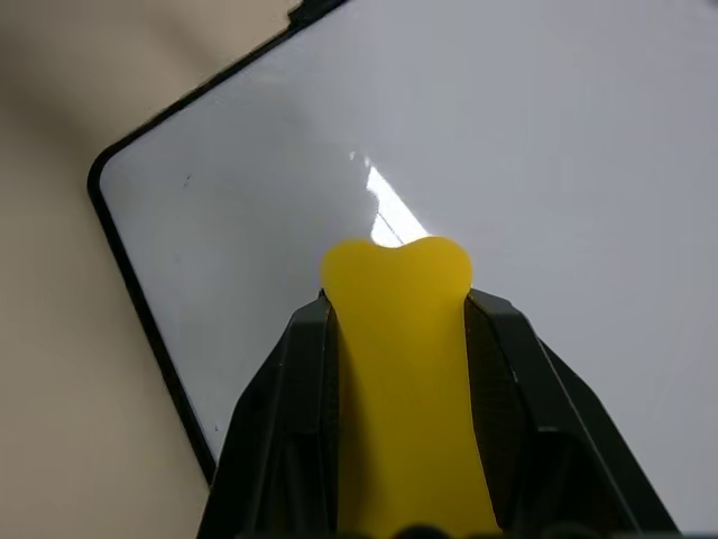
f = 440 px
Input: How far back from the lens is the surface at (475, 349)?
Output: It's roughly 8.4 cm from the lens.
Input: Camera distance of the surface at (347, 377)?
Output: About 8.8 cm from the camera.
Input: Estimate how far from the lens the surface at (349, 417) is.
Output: The camera is 8.6 cm from the surface at (349, 417).
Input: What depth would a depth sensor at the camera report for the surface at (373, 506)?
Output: That's 8.1 cm.
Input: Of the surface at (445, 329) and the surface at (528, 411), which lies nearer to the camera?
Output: The surface at (528, 411) is nearer the lens.
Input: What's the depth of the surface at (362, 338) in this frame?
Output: Depth: 9.0 cm.
